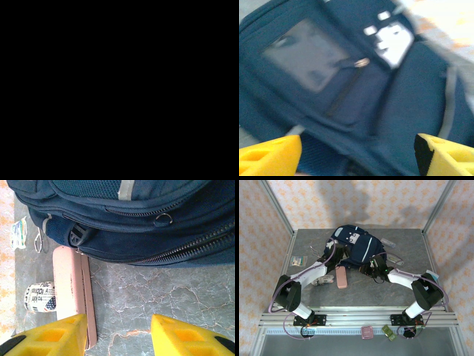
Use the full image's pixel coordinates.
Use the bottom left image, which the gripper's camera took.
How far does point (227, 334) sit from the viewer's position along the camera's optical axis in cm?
11.4

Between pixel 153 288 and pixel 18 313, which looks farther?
pixel 18 313

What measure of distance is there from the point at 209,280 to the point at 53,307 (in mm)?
254

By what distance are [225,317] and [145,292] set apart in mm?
74

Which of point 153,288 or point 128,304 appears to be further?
point 128,304

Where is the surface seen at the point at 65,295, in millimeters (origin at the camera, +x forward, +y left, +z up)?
(221, 83, -45)

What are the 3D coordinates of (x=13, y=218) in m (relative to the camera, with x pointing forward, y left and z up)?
(0.583, 0.432, 0.196)

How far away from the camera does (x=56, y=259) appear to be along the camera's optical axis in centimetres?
23.8

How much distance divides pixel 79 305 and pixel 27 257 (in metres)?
0.33

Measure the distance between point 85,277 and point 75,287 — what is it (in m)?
0.02

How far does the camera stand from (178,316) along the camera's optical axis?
0.14 metres

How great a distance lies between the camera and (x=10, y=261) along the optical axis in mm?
577

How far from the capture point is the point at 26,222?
43.0cm

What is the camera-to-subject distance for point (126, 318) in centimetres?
18.1

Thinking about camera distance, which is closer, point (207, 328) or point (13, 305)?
point (207, 328)

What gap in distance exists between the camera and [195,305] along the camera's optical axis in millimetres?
129

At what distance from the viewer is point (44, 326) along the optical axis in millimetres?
72
